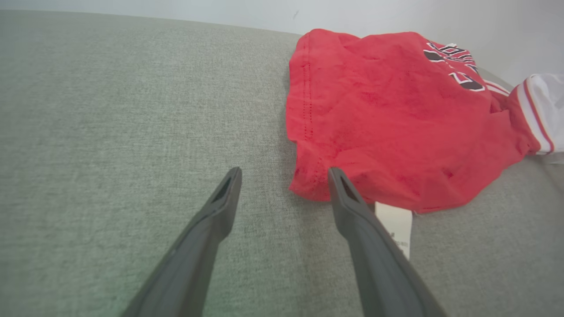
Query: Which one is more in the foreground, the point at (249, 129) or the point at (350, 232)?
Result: The point at (350, 232)
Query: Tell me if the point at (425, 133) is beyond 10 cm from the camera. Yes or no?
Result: Yes
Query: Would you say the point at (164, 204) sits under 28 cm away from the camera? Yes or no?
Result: Yes
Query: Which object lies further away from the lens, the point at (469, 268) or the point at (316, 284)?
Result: The point at (469, 268)
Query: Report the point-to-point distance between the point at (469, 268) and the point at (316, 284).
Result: Roughly 10.5 cm
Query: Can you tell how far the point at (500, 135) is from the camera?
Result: Roughly 20.3 cm
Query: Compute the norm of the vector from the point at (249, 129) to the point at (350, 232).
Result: Roughly 10.5 cm
